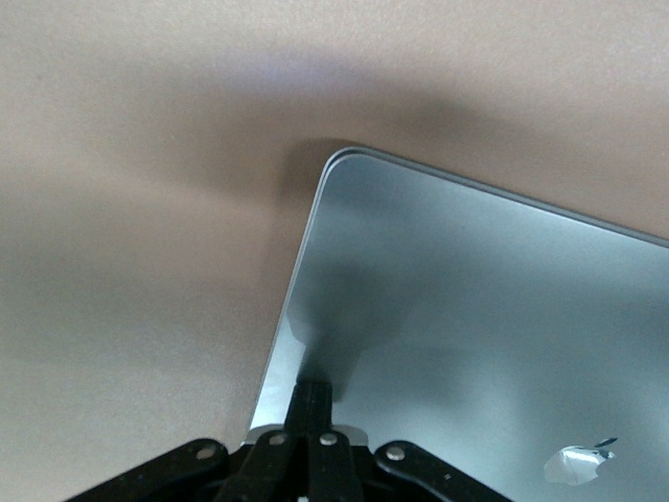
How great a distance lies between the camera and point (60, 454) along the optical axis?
0.19 metres

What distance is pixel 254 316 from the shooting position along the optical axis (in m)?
0.15

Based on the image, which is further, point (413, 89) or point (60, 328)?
point (60, 328)

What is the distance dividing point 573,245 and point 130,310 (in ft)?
0.53

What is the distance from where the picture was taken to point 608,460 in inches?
7.69

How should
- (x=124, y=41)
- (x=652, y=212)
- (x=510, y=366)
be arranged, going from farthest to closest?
(x=510, y=366), (x=652, y=212), (x=124, y=41)

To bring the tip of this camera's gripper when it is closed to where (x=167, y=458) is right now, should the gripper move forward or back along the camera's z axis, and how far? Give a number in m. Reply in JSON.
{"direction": "back", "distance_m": 0.058}

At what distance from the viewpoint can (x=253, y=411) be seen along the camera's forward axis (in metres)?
0.17

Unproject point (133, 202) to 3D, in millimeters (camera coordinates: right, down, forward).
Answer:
(-66, -17, 129)

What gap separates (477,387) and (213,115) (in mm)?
144

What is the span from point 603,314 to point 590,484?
0.11 m

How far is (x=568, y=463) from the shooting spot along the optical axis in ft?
0.64

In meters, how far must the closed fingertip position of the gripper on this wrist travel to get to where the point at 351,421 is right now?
0.02

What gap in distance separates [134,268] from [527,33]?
14.3 cm

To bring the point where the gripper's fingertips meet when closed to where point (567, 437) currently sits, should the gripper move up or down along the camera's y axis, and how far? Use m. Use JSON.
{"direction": "down", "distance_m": 0.023}

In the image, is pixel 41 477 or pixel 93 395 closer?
pixel 93 395

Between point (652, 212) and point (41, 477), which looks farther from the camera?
point (41, 477)

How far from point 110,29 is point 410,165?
0.09 metres

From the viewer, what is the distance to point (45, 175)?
0.406ft

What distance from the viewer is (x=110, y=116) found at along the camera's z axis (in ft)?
0.38

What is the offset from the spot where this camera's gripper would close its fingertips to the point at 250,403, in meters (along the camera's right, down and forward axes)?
(-0.028, 0.002, 0.011)

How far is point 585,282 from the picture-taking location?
0.15 m

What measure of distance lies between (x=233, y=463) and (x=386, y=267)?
0.08 meters

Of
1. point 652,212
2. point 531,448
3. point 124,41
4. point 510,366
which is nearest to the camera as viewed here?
point 124,41

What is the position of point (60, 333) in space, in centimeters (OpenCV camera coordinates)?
(-10.6, 3.0, 15.3)

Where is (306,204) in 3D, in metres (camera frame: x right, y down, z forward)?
(-0.010, -0.017, 0.132)

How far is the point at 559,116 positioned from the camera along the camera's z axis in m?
0.12
